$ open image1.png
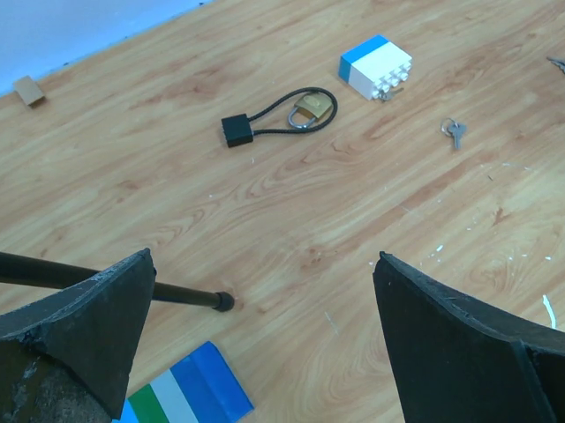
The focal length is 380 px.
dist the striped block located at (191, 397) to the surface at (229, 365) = 4.9 cm
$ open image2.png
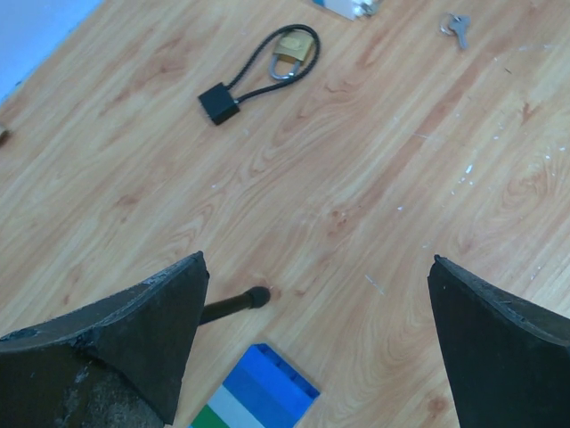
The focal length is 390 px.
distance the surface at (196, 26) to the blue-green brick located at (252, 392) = 40.2 cm
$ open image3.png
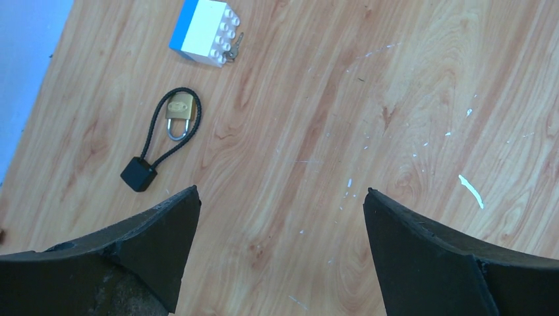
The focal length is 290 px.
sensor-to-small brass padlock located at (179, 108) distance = 34.2 cm
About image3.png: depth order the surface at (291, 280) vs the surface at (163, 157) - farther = the surface at (163, 157)
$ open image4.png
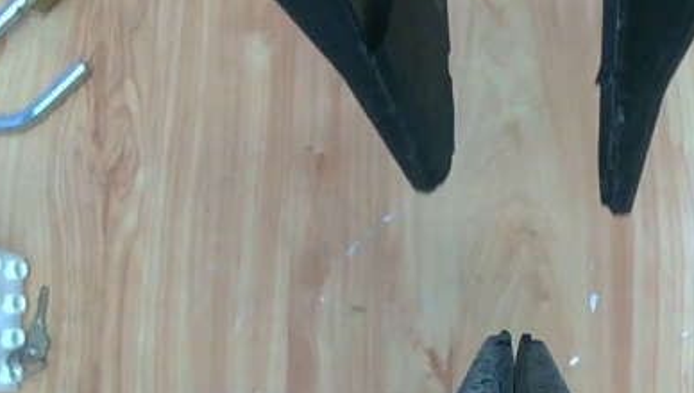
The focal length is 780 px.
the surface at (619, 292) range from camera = 31.0 cm
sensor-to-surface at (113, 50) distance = 42.3 cm
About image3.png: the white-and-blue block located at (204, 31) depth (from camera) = 31.8 cm
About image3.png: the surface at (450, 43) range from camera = 26.8 cm
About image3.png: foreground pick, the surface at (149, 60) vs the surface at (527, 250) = the surface at (527, 250)
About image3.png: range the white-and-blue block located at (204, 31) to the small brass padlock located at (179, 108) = 9.3 cm
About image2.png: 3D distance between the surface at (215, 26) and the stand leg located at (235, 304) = 32.7 cm
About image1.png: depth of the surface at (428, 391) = 10.0 cm
